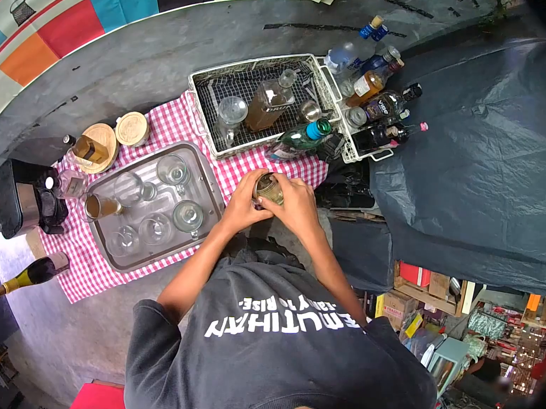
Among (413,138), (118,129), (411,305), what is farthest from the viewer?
(411,305)

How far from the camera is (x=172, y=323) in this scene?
0.293 m

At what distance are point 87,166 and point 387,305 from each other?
152.8 cm

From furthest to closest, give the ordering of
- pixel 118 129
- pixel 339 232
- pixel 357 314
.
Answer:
1. pixel 339 232
2. pixel 118 129
3. pixel 357 314

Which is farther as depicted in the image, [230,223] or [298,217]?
[230,223]

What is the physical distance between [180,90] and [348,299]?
700 millimetres

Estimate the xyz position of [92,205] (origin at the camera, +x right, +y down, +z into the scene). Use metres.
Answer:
(-0.427, 0.004, 0.387)

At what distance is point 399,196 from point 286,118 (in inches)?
21.66

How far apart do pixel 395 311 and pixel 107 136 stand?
152.9 cm

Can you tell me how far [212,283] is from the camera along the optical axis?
1.191 ft

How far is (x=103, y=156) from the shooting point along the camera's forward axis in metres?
0.459

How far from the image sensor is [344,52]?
0.514 metres

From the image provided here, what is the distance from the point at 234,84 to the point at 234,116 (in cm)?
19.9

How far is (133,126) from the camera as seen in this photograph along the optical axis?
489 mm

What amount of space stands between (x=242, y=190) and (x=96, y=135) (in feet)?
1.636

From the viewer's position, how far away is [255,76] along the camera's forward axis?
0.595 m

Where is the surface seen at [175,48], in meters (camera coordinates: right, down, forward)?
(-0.216, -0.361, 0.366)

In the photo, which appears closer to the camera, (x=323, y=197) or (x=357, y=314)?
(x=357, y=314)

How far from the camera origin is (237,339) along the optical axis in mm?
212

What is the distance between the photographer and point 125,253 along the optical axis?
20.74 inches

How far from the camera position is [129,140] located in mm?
495

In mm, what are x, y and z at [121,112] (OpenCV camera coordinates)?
(-452, -279, 493)

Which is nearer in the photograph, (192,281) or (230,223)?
(192,281)
